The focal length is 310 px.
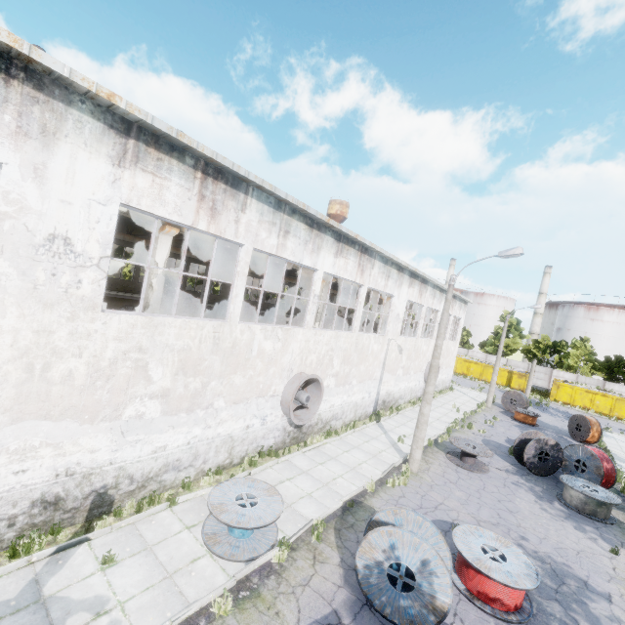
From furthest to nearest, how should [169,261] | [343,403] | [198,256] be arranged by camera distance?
[169,261] > [198,256] > [343,403]

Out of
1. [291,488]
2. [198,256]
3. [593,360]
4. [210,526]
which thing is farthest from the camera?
[593,360]

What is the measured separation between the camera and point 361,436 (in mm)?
16922

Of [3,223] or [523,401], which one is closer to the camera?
[3,223]

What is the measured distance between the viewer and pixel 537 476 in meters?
16.2

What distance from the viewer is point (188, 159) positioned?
8398mm

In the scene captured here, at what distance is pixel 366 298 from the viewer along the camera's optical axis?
42219 millimetres

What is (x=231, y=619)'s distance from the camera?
632 cm

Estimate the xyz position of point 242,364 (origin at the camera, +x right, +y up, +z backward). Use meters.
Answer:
(-2.48, -1.86, -11.10)

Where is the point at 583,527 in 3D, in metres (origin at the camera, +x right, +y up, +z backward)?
(10.60, -8.42, -12.22)

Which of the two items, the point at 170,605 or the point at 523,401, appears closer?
the point at 170,605

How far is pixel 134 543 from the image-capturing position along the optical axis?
7.61 metres

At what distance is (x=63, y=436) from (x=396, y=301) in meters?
17.5

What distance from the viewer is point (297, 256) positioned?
1230 cm

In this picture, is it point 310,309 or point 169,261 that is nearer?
point 310,309

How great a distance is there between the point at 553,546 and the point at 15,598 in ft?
48.9

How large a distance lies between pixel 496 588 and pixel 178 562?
777 centimetres

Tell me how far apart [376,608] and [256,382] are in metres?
7.17

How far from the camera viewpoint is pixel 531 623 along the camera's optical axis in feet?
24.8

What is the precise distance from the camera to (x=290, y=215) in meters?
11.6

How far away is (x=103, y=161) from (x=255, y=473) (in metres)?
10.7

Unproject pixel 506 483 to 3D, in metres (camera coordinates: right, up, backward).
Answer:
(9.09, -8.04, -14.66)

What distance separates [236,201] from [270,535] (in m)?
9.76
